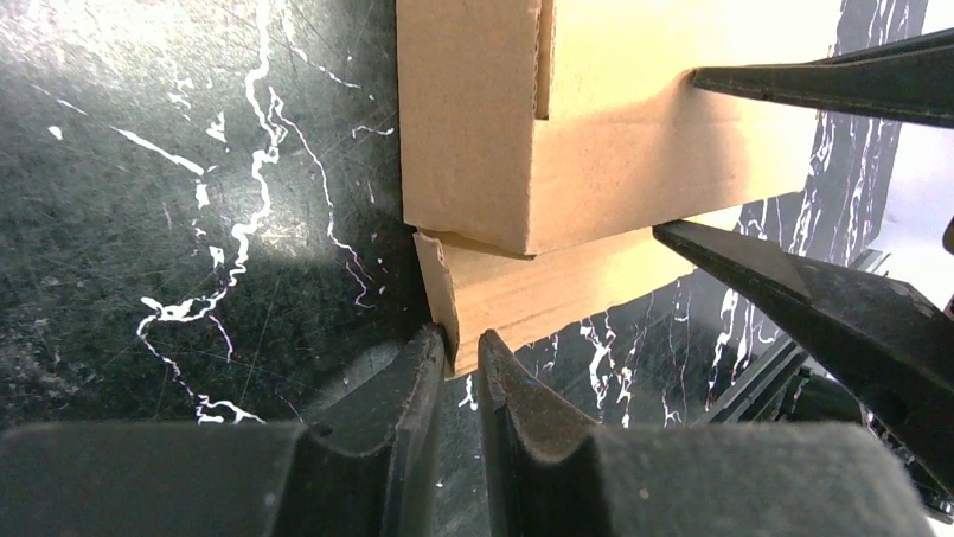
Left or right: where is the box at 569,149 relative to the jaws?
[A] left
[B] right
[B] right
